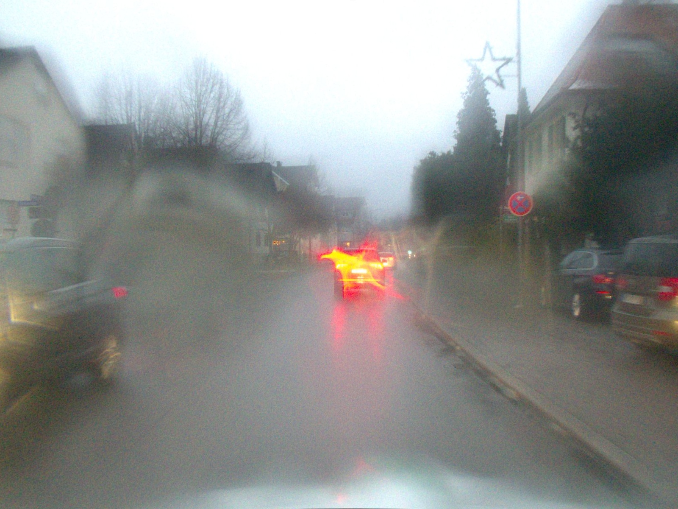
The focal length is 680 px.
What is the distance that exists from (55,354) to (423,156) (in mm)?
38536

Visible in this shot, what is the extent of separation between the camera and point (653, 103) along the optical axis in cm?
1710

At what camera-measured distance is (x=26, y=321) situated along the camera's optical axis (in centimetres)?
578

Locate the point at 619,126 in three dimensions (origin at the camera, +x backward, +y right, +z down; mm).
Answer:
(-18549, 7656, -3328)

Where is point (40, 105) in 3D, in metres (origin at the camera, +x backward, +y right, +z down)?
(-33.91, -14.73, -6.97)

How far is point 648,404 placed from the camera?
21.9 feet

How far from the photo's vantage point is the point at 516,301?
1927 cm

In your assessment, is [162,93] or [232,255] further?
[232,255]

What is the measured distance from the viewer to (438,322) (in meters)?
14.6

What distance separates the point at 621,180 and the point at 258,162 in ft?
84.9

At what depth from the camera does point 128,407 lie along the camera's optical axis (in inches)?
269

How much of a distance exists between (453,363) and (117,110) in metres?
22.3

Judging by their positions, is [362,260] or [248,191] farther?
[248,191]

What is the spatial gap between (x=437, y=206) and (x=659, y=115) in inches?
934

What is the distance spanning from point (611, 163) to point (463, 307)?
17.6ft

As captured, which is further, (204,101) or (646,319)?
(204,101)

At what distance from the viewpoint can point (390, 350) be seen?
439 inches

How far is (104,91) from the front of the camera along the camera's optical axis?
2873 cm

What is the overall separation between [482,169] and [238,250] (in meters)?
37.2

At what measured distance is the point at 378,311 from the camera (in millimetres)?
22977

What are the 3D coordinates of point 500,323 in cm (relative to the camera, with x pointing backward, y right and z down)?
(-1390, 329, 134)

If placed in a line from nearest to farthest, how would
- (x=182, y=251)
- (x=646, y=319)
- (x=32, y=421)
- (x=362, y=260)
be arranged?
(x=32, y=421) → (x=646, y=319) → (x=362, y=260) → (x=182, y=251)

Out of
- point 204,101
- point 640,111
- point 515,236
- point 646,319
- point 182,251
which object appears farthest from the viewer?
point 182,251
